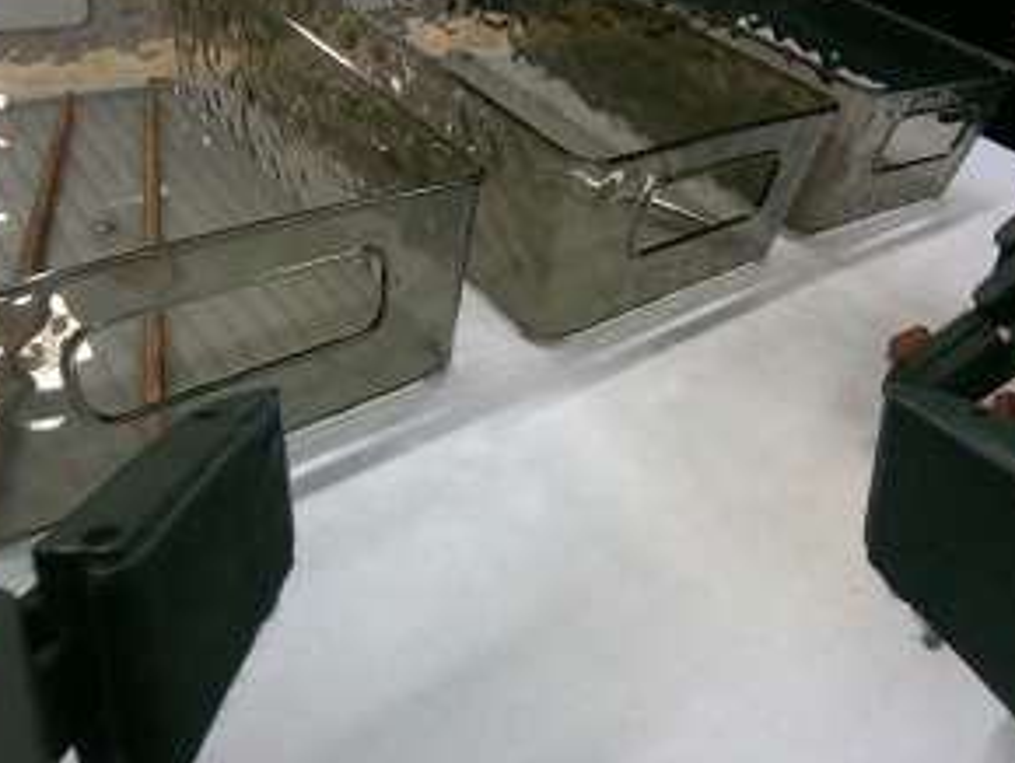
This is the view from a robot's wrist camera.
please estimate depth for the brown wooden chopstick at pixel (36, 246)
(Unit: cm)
27.1

